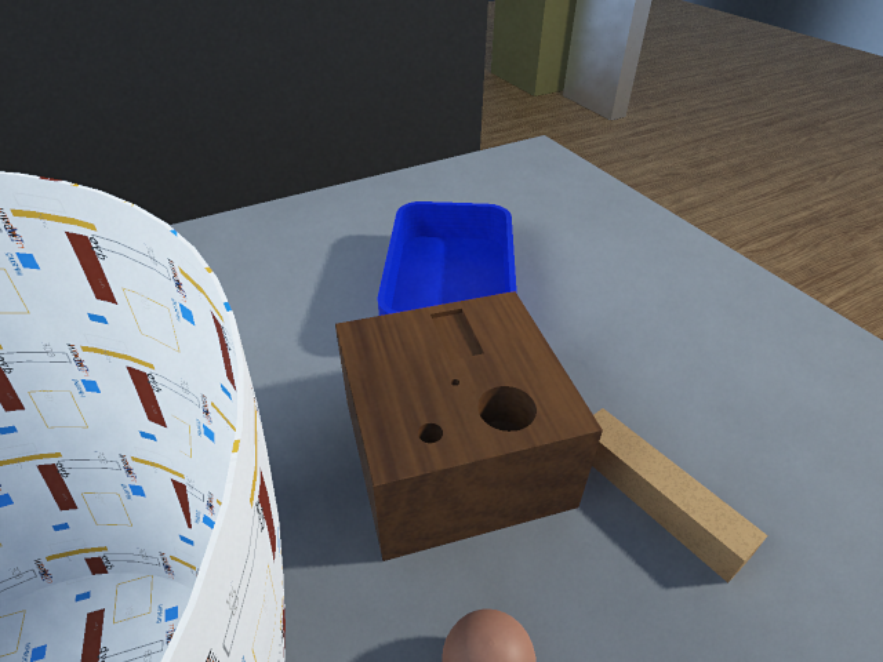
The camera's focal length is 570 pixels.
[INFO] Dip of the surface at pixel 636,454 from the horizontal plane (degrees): 0
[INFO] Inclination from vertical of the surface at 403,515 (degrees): 0
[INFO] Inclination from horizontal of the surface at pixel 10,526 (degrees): 75
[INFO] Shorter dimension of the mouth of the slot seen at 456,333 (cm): 2
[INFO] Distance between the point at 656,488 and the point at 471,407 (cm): 11
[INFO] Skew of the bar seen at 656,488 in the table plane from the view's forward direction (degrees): 39
